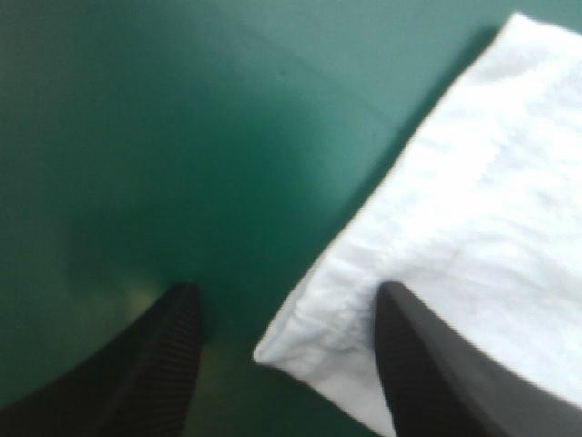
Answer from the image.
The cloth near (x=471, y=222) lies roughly 2 inches from the fingertips.
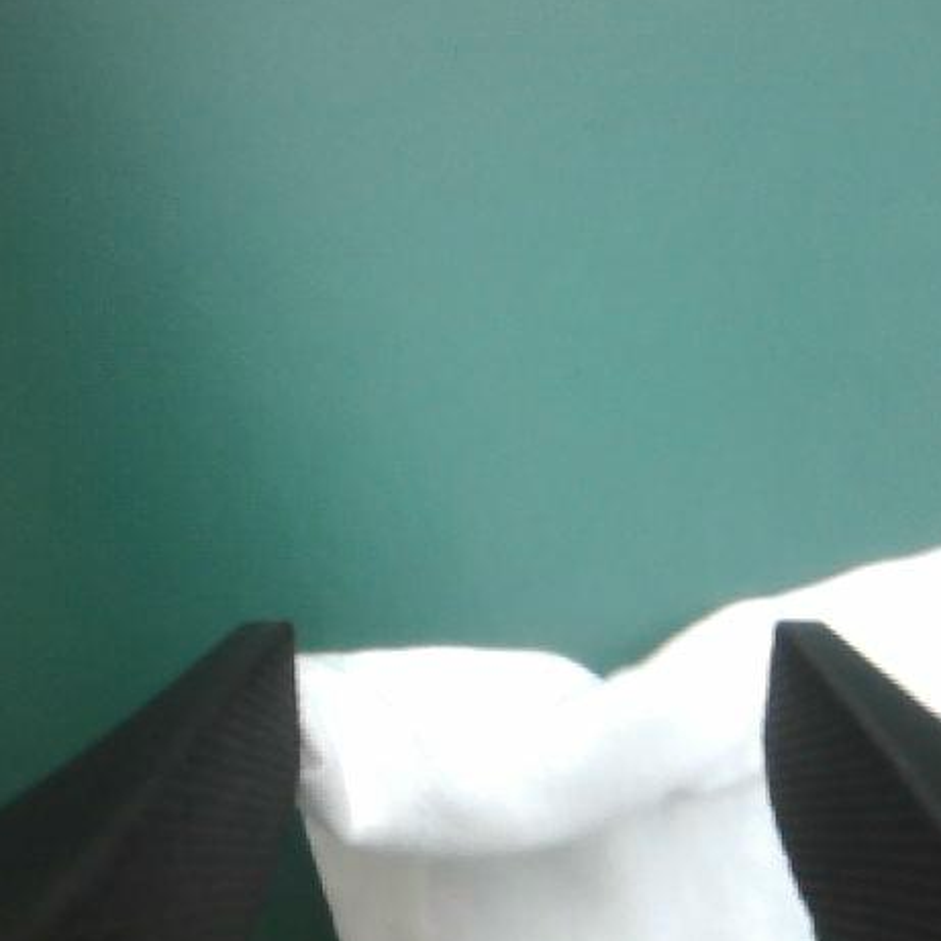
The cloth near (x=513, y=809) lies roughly 3 inches from the fingertips.
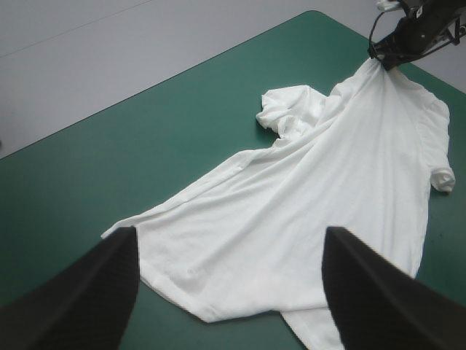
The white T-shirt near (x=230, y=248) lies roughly 17 inches from the fingertips.
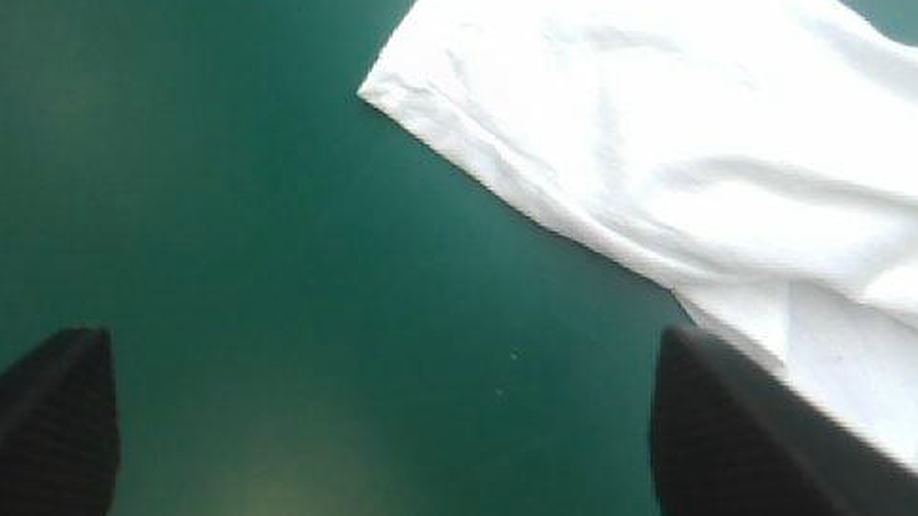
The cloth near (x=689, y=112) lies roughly 9 inches from the fingertips.
